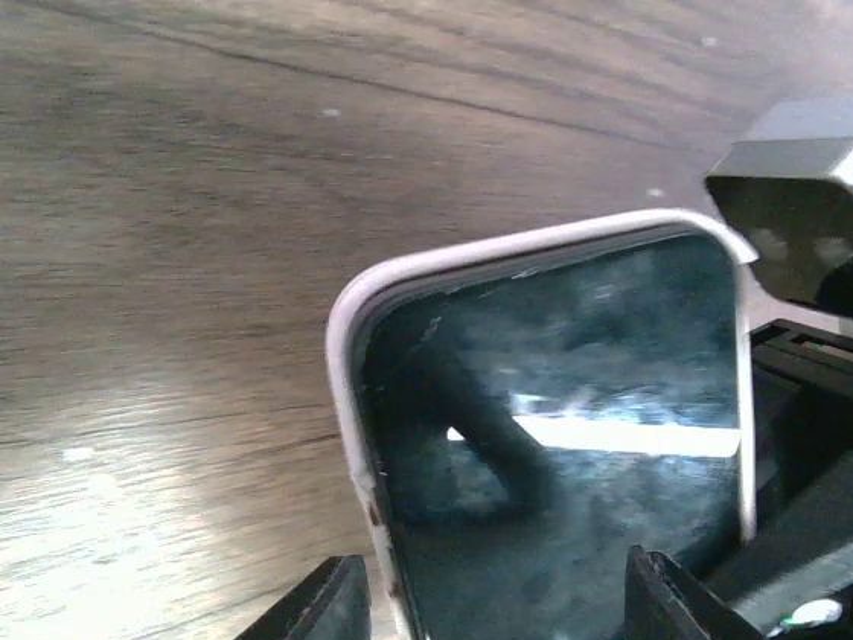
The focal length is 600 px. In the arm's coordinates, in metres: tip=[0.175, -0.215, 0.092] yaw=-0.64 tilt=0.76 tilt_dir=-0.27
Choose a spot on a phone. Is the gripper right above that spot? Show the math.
Phone: at (543, 387)
Where the gripper would land: (461, 567)
Gap right in the picture ≈ 0.012 m
Gap up in the picture ≈ 0.030 m
Picture right, in the arm's axes = (cos(yaw), sin(yaw)) = (cos(-0.64), sin(-0.64)) = (0.802, -0.597)
Picture up, in the arm's axes = (-sin(yaw), cos(yaw)) = (0.597, 0.802)
Move = gap right × picture right + gap up × picture up = 0.012 × (0.802, -0.597) + 0.030 × (0.597, 0.802) = (0.028, 0.017) m
New position = tip + move = (0.175, -0.215) + (0.028, 0.017) = (0.203, -0.198) m
Length of the move = √(0.028² + 0.017²) = 0.033 m
Lined up (within 0.02 m)? 0.033 ≥ 0.02, so no
